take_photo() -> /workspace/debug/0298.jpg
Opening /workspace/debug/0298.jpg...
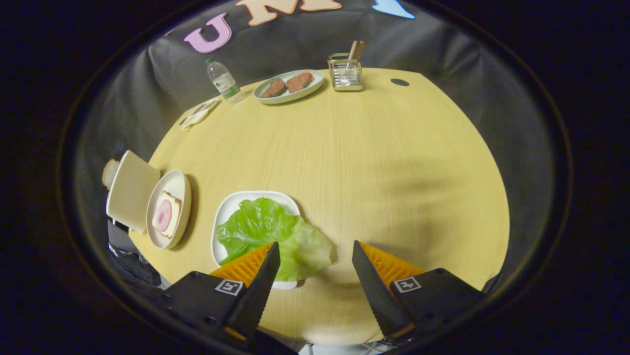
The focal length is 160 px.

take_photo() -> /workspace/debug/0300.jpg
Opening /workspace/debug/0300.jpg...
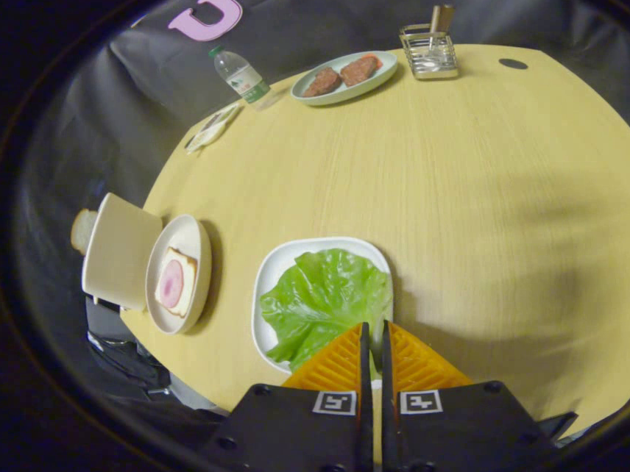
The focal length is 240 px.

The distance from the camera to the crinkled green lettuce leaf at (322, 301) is 189 mm.
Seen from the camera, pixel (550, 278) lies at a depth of 122 mm.
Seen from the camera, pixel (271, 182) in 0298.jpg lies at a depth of 246 mm.
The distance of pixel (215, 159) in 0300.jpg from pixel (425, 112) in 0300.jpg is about 431 mm.
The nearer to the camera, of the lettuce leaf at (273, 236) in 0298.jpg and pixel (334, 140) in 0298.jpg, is the lettuce leaf at (273, 236) in 0298.jpg.
